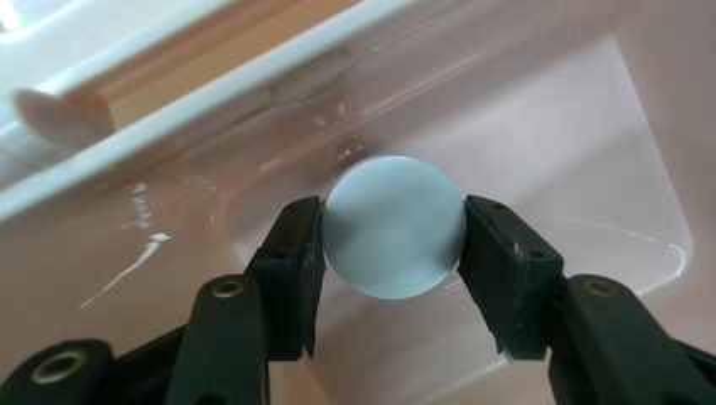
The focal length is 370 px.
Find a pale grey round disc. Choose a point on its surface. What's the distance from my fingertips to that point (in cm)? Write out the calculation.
Where the fingertips would meet: pixel (389, 227), depth ≈ 11.4 cm
Pale grey round disc: pixel (392, 228), depth ≈ 9.6 cm
Ahead = object depth − fingertip depth = 9.6 − 11.4 = -1.8 cm
Right of the fingertips ≈ -0.1 cm
Down from the fingertips ≈ -0.1 cm
Total distance = √(ahead² + right² + down²) = √((-1.8)² + (-0.1)² + (-0.1)²) = 1.8 cm
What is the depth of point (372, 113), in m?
0.168
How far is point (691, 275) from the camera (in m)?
0.181
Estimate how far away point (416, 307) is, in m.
0.185
